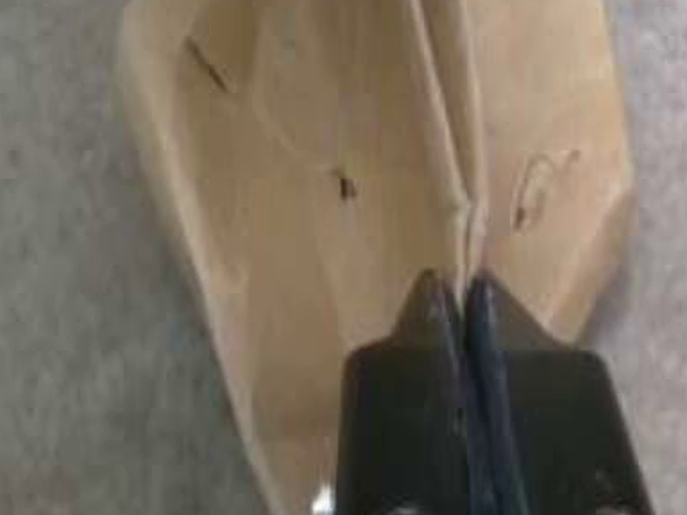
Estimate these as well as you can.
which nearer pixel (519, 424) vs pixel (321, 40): Pixel (519, 424)
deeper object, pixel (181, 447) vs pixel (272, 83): Pixel (272, 83)
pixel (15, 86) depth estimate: 17.0 centimetres
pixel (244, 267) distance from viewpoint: 14.9 centimetres
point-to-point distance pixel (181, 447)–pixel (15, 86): 6.6 centimetres
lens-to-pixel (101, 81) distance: 17.3 centimetres
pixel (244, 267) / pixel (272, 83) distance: 3.1 centimetres
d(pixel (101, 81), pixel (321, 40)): 4.3 centimetres
